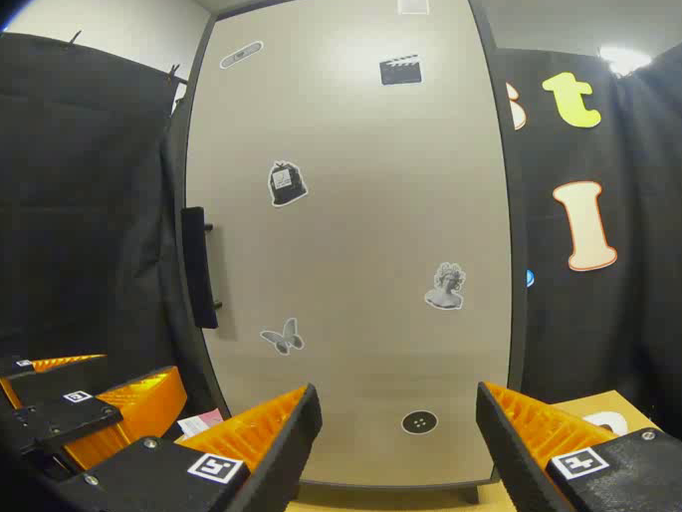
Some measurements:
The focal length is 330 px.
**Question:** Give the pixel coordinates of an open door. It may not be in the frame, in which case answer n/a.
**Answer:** n/a

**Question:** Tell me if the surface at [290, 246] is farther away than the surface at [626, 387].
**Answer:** Nope.

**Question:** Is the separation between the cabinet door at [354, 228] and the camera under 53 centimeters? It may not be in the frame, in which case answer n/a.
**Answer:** Yep.

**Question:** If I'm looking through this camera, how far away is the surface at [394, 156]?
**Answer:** Estimated at 30.8 centimeters.

